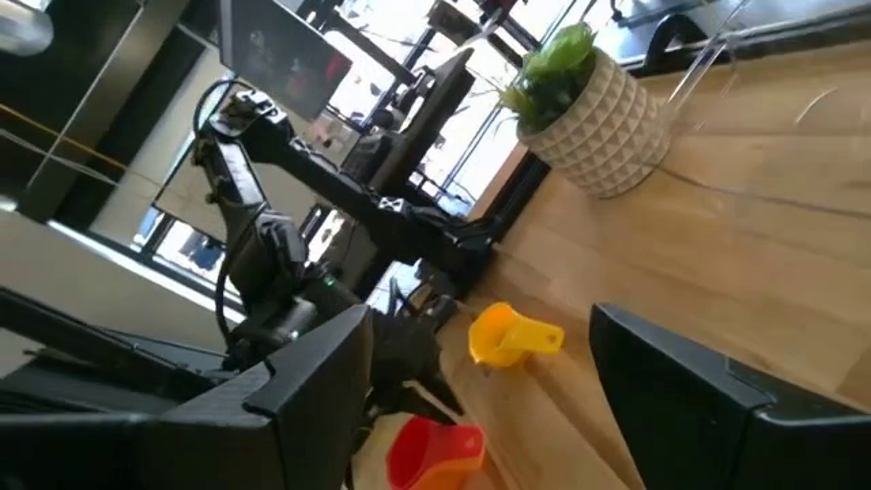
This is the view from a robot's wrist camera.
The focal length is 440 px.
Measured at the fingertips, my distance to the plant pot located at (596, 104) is 0.404 m.
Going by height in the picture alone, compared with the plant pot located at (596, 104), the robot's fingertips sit lower.
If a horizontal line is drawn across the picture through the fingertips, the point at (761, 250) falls above it.
